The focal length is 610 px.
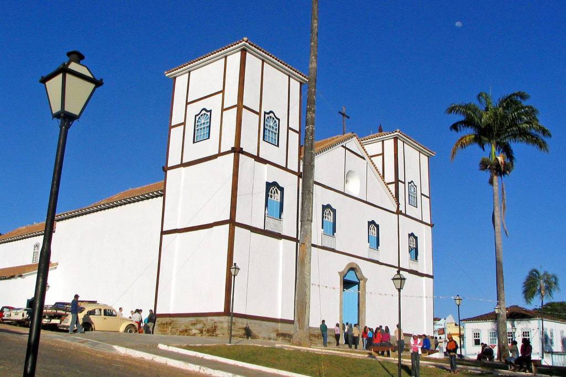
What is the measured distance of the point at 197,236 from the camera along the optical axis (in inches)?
1009

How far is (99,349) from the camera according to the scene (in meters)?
16.7

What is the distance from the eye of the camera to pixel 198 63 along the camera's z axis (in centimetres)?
2808

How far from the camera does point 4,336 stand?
17578mm

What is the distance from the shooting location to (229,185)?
25016mm

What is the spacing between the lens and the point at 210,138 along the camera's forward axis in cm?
2666

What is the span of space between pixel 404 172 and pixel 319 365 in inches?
864

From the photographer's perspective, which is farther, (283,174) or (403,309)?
(403,309)

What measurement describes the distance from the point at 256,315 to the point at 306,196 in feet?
20.8

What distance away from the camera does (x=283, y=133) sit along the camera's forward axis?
27984mm

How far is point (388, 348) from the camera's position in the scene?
69.7 ft

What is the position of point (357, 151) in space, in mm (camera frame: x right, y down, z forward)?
(4095, -2025, 33219)

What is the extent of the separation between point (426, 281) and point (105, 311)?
19.5m

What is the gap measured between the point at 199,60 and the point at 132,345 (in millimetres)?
14388

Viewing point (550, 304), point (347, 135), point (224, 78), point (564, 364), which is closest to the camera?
point (224, 78)

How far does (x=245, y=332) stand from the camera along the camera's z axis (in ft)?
78.3

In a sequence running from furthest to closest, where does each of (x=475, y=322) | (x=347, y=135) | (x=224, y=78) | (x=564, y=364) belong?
(x=475, y=322)
(x=564, y=364)
(x=347, y=135)
(x=224, y=78)

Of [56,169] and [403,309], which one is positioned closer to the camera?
[56,169]

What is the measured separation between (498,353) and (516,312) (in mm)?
19238

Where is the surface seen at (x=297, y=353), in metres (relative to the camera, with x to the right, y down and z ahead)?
(0.42, 4.76, 17.48)

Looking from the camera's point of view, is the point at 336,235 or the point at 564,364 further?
the point at 564,364

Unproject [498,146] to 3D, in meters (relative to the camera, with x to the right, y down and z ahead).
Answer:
(11.34, -2.21, 32.00)

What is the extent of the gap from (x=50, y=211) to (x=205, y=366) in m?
9.83
